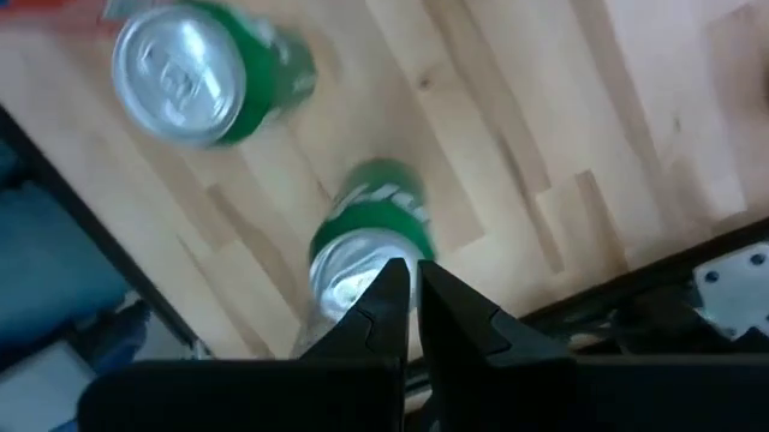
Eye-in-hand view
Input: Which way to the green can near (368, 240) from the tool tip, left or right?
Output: Left
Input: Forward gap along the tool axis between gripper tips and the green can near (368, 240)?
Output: 6.7 cm
